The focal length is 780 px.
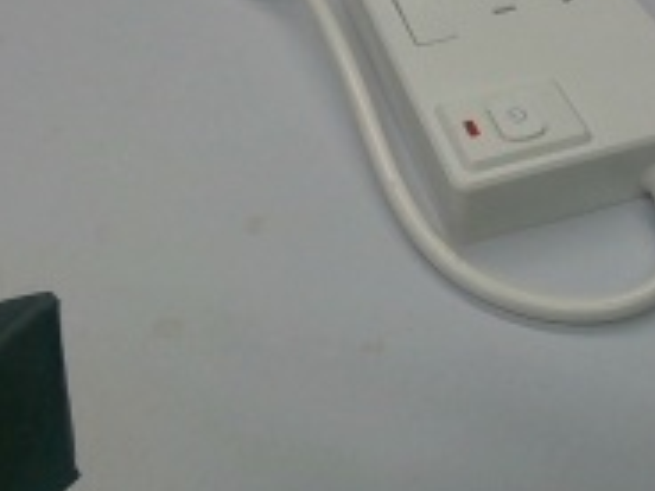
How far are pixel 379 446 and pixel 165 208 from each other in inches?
4.18

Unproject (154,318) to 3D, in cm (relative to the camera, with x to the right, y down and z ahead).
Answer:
(-4.9, 2.1, 22.1)

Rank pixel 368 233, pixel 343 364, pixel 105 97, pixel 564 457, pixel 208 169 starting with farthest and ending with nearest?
1. pixel 105 97
2. pixel 208 169
3. pixel 368 233
4. pixel 343 364
5. pixel 564 457

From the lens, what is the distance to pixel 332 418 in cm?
19.6

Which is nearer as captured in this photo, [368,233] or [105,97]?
[368,233]

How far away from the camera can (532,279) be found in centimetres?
21.7

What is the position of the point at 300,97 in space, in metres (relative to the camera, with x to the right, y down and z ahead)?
(-0.009, -0.052, 0.276)

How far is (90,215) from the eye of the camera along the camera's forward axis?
24.9 cm

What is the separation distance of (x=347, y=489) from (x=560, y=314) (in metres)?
0.073

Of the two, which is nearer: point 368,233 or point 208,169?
point 368,233

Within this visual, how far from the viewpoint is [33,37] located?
31.4 centimetres

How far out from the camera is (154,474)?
0.191 m

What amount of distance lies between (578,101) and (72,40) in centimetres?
19.7

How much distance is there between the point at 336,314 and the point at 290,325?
0.043 feet

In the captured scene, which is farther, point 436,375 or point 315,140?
point 315,140

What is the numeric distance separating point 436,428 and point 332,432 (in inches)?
1.02

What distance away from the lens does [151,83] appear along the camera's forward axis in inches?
11.36

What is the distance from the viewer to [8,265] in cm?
23.9

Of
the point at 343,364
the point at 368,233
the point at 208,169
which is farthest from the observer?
the point at 208,169

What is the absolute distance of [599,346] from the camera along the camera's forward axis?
201 millimetres

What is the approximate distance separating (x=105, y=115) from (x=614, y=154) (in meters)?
0.173

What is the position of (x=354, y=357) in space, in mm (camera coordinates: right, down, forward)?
(7, 30, 206)

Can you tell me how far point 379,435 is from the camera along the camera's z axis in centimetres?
19.1
